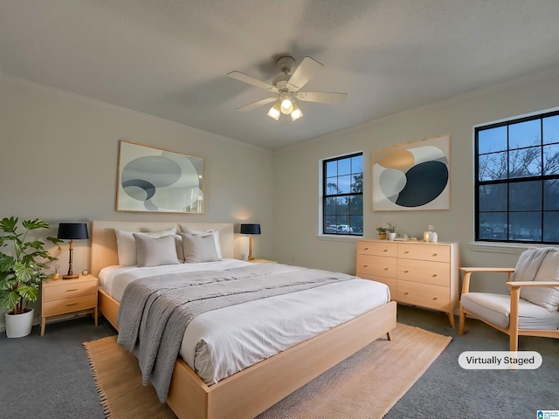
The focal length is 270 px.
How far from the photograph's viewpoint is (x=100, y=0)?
6.21 ft

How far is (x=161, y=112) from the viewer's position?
149 inches

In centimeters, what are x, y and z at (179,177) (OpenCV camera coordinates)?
(-156, -50, 421)

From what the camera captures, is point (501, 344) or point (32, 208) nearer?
point (501, 344)

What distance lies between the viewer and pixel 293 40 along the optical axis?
226 centimetres

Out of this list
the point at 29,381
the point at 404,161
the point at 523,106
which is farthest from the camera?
the point at 404,161

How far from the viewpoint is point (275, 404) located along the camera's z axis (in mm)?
1776

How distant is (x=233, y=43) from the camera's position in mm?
2316

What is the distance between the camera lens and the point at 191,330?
153 centimetres

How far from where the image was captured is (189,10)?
198 cm

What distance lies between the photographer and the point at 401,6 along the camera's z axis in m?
1.91

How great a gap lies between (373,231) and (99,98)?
4.16 m

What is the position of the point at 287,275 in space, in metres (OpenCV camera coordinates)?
(0.08, 0.67, 2.73)

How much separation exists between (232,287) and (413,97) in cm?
306

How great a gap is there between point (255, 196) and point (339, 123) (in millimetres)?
2112

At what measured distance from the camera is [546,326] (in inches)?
86.6

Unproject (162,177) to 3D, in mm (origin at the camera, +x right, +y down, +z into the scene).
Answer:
(-1759, -477, 4031)

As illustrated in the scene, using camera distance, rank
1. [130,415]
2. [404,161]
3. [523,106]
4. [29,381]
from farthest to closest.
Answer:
1. [404,161]
2. [523,106]
3. [29,381]
4. [130,415]

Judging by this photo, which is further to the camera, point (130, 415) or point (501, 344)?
point (501, 344)

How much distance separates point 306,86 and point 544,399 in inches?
129

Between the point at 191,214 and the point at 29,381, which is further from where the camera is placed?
the point at 191,214

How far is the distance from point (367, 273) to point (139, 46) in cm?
363

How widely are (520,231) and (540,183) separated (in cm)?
55
